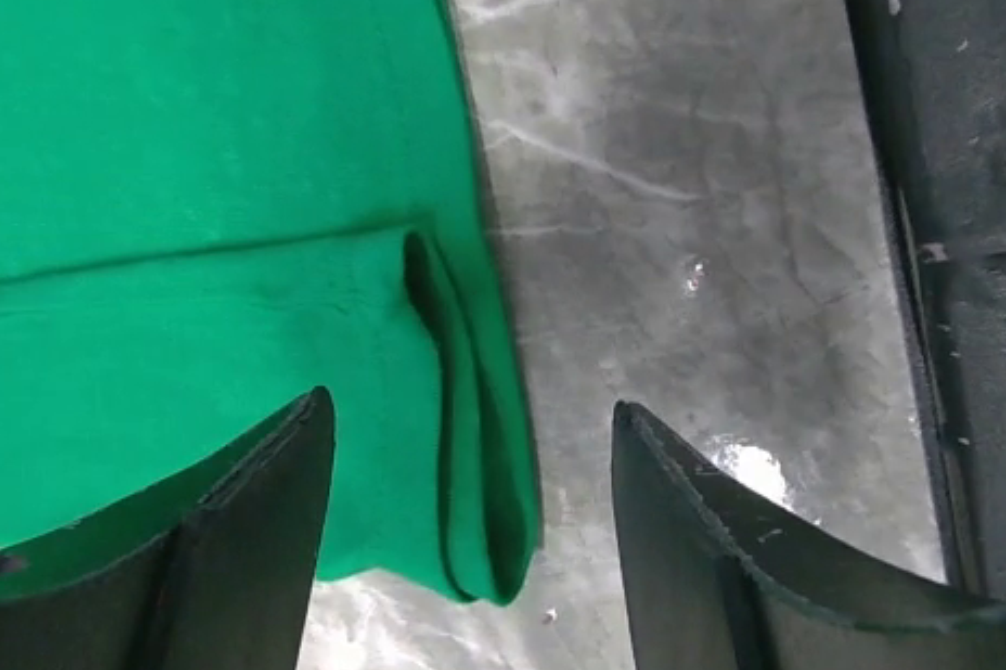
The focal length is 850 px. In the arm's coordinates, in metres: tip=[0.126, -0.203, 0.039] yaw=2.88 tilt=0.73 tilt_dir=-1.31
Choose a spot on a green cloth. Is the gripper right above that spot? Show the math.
Green cloth: at (148, 172)
Spot straight below the gripper: (535, 370)
Error right in the picture ~ -0.099 m
Error up in the picture ~ 0.037 m
Picture right, in the arm's axes = (cos(yaw), sin(yaw)) = (cos(2.88), sin(2.88)) = (-0.966, 0.259)
Picture up, in the arm's axes = (-sin(yaw), cos(yaw)) = (-0.259, -0.966)
Move = error right * picture right + error up * picture up = -0.099 * (-0.966, 0.259) + 0.037 * (-0.259, -0.966) = (0.086, -0.061) m
New position = tip + move = (0.126, -0.203) + (0.086, -0.061) = (0.212, -0.264) m
Length of the move = sqrt(0.086**2 + (-0.061)**2) = 0.105 m
Lined up (within 0.02 m)? 0.105 >= 0.02, so no
